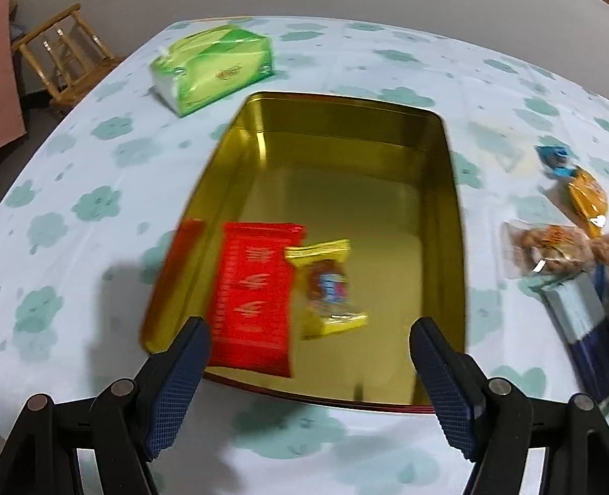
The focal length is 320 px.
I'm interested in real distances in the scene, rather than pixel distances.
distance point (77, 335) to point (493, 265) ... 336 millimetres
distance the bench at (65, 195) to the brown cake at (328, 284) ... 300 millimetres
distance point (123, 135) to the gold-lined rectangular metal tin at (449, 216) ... 356 millimetres
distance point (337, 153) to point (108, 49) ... 1646 millimetres
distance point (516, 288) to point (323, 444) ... 185 millimetres
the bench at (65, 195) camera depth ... 282 millimetres
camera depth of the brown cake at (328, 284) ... 199 millimetres
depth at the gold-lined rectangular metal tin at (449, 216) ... 214 millimetres
